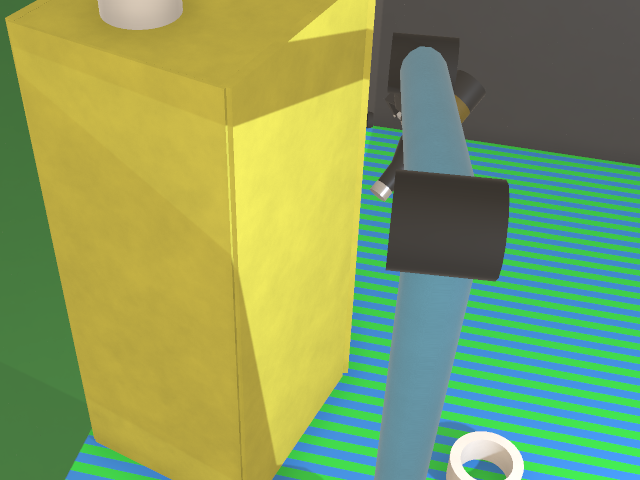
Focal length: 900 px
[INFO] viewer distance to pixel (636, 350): 1.55 m
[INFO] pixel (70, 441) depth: 2.20 m
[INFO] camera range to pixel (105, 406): 1.29 m
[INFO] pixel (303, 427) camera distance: 1.39 m
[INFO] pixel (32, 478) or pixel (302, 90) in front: pixel (302, 90)
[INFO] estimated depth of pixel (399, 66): 1.10 m
